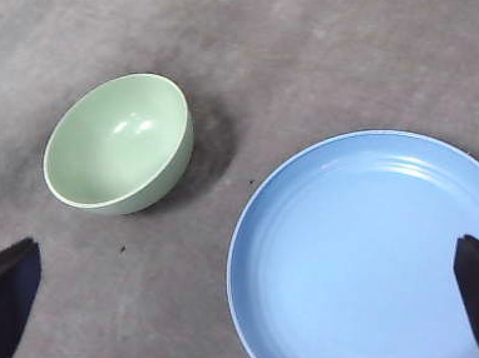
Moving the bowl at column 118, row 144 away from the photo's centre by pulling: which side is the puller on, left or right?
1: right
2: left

2

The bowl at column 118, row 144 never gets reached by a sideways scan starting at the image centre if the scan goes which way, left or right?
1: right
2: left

1

